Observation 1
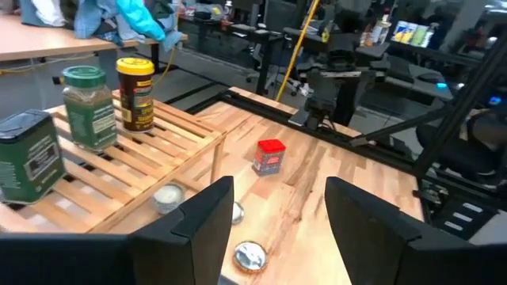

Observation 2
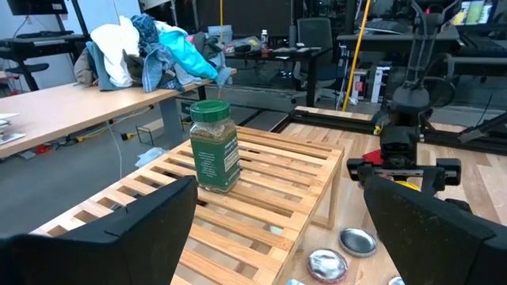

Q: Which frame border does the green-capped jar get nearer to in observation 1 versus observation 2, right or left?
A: left
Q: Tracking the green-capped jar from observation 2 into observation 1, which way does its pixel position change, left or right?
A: left
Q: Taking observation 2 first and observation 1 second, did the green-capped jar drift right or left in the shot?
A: left
